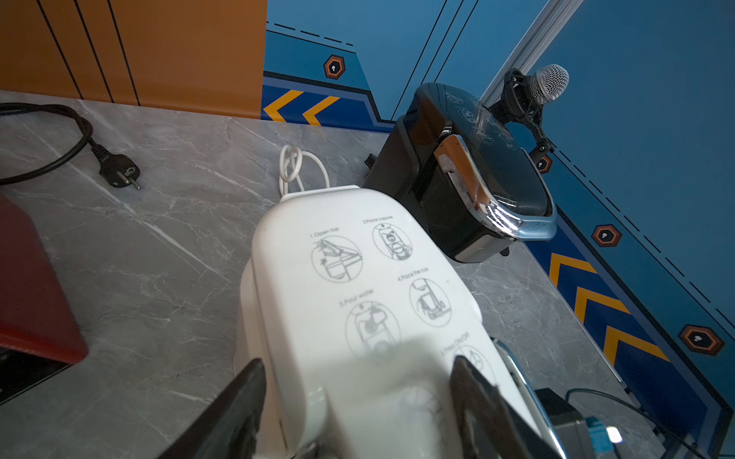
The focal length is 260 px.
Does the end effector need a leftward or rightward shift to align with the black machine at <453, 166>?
right
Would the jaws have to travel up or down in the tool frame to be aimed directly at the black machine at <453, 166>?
up
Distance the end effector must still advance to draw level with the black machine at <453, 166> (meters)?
about 0.168 meters
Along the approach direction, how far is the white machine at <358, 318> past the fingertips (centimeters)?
about 1.2 centimeters
